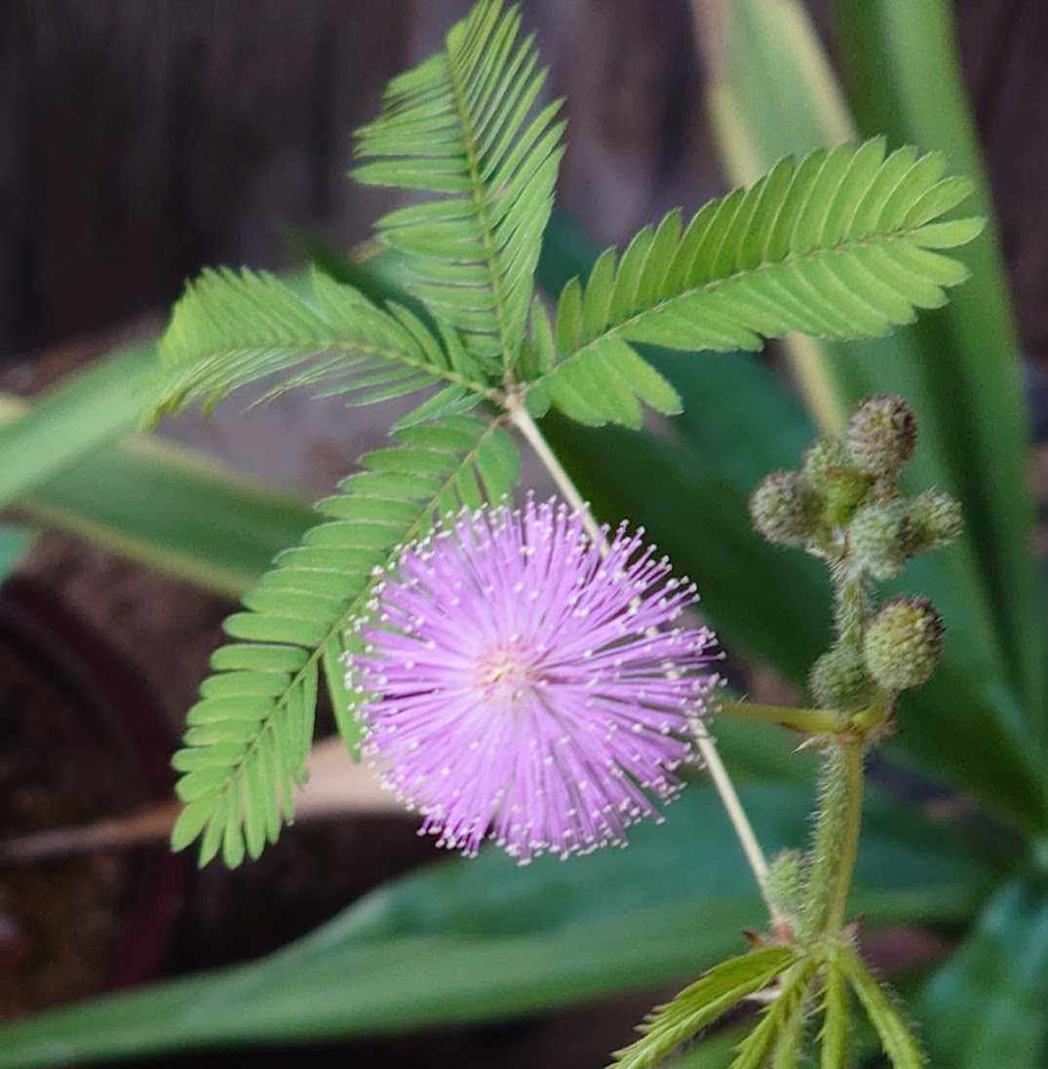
**What is the depth value of the green flower bud located at <904, 643>? Report lengths in centimetres.**
Roughly 10.0 centimetres

**How wide does the bud cluster located at <863, 548> measure? Report lengths in centimetres.**
Roughly 1.1 centimetres

**The bud cluster located at <863, 548>: how long? Report lengths in centimetres.**
Roughly 1.6 centimetres

**Is the pink flower head more than 0.8 centimetres wide, edge to edge?**
Yes

**Taking depth into account, what's the distance between the green flower bud located at <904, 643> and the pink flower head located at <529, 682>? Report lengths in centimetres.**
Roughly 2.0 centimetres

